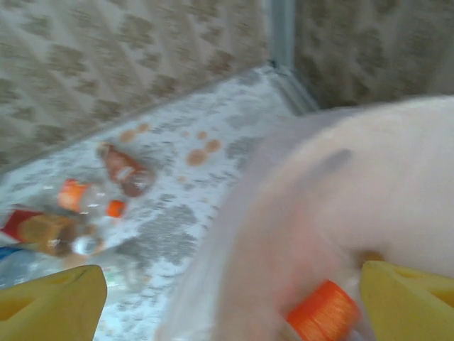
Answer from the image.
> Wider than 90 mm? I mean the brown bottle located at (135,179).
no
> Estimate depth: the brown bottle located at (135,179). No need to be exact.
482 mm
